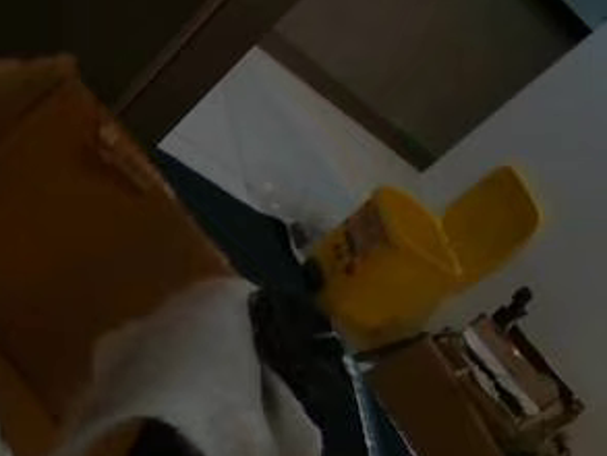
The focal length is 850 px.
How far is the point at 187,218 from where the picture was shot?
46.5 centimetres

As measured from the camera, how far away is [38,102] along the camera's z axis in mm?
447

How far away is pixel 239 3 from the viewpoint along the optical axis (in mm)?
718

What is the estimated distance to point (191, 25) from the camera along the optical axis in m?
0.715

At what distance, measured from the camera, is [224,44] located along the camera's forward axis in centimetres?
74.4

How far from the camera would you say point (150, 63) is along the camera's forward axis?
2.379 ft

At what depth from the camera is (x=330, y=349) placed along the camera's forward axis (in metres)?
0.083

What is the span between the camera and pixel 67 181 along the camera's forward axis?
459mm

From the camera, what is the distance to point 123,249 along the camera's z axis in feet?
1.544
